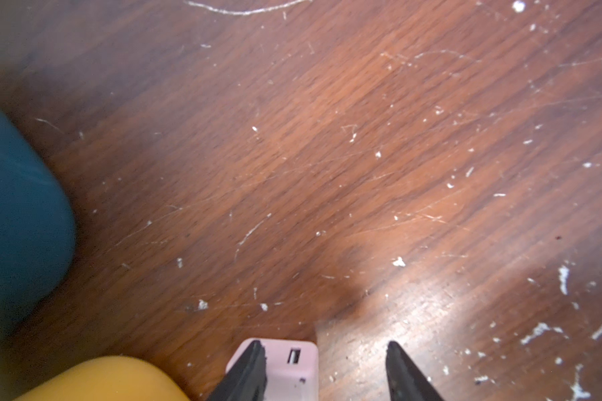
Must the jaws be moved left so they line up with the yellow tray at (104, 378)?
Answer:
yes
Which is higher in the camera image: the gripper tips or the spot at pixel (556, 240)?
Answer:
the spot at pixel (556, 240)
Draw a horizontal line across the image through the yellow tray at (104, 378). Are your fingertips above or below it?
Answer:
above
